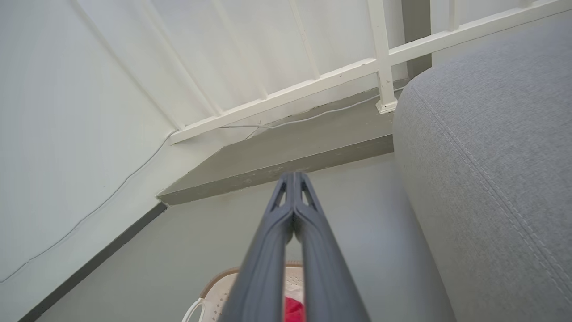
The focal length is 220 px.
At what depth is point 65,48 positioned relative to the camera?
61.9cm

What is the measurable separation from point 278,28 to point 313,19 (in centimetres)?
12.8

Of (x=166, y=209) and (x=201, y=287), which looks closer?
(x=201, y=287)

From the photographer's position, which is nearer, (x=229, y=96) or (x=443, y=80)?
(x=443, y=80)

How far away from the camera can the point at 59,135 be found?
2.191 ft

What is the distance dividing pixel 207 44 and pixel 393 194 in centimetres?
82.8

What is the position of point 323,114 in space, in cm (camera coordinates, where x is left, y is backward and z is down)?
(-14.7, -86.0, -17.8)

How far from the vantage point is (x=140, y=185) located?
86.0cm

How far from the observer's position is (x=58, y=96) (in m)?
0.641

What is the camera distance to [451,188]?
0.784 feet

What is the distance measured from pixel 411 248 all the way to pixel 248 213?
474 millimetres

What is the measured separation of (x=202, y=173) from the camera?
90.8 cm

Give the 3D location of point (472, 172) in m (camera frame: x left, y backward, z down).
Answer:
(-0.188, -0.216, 0.012)

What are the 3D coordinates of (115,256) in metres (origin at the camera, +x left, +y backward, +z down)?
(0.680, -0.842, 0.384)

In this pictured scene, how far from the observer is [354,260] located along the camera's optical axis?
0.484 m

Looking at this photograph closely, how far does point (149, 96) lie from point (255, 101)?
392mm

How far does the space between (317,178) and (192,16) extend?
72.7cm

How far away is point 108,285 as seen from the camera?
738mm

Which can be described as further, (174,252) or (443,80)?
(174,252)

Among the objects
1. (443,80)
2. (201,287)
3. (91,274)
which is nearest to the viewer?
(443,80)

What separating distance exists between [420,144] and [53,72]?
0.973 m

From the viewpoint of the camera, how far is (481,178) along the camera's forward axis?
0.205 metres

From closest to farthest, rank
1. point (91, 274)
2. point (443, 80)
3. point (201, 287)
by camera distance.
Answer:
1. point (443, 80)
2. point (201, 287)
3. point (91, 274)
